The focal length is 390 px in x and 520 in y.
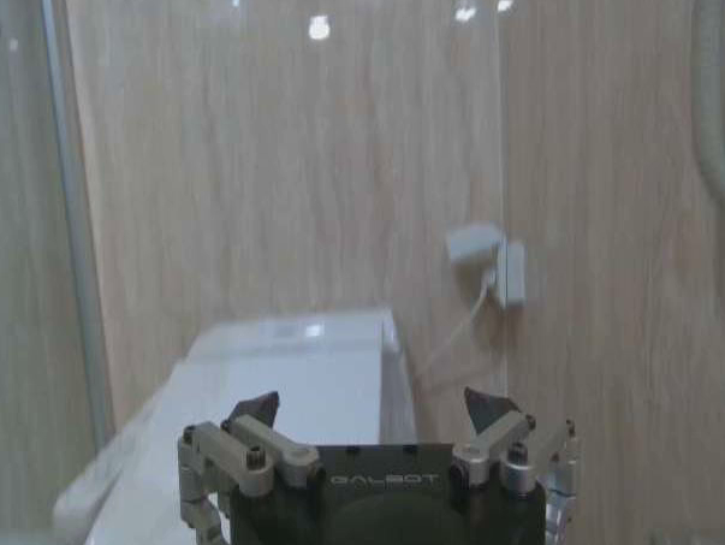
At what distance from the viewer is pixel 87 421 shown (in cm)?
89.7

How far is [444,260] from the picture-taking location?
0.860 meters

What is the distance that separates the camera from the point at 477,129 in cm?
83.5

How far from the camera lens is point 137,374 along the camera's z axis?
2.987 feet

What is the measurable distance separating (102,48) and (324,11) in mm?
515

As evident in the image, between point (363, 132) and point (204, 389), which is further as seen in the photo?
point (363, 132)

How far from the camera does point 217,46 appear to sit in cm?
86.9

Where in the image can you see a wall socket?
(491, 260)

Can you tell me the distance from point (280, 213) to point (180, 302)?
0.285 meters

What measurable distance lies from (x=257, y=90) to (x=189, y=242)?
0.996ft

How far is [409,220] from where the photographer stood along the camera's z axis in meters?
0.861

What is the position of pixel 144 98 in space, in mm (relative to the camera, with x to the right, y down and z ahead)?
(-499, -300, 882)

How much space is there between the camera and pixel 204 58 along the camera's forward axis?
87.2 cm

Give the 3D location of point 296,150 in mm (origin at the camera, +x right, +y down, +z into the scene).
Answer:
(-148, -204, 870)

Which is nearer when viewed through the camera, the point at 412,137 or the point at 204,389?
the point at 204,389

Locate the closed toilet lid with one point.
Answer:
[283,398]

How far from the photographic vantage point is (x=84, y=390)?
0.896 meters

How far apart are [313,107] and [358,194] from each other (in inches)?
6.91
